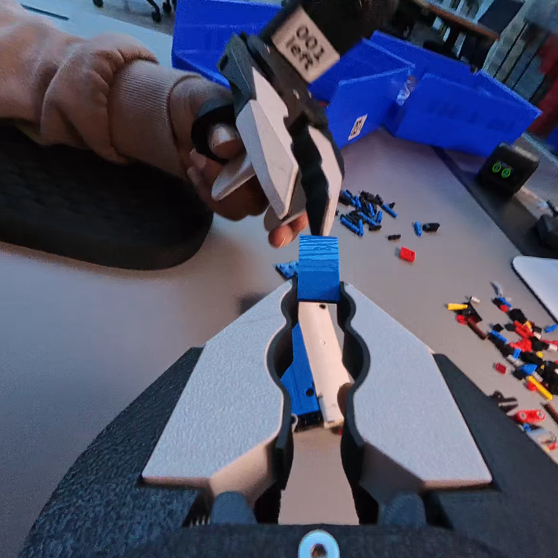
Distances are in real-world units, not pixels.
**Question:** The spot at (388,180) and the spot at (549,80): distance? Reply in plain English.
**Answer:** I'd say 5414 mm.

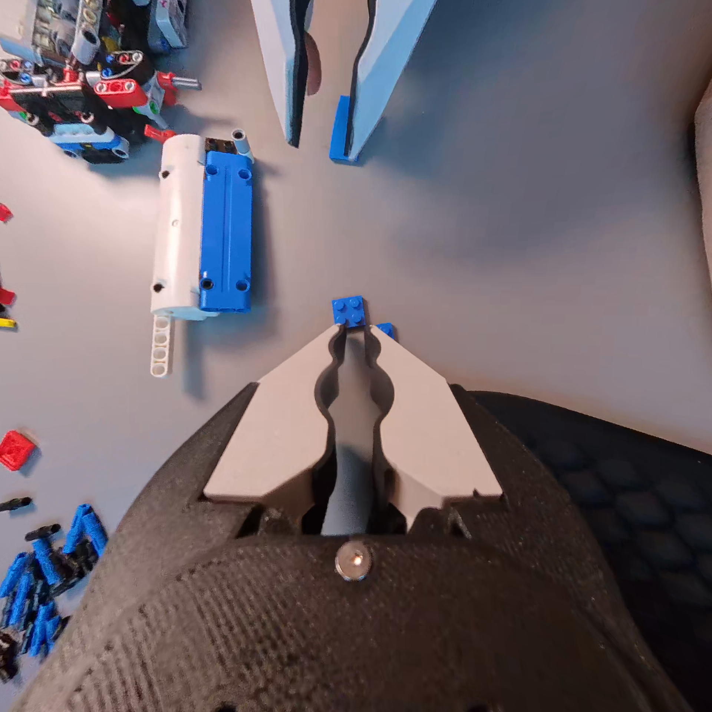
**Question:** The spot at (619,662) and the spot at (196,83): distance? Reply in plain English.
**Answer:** I'd say 256 mm.

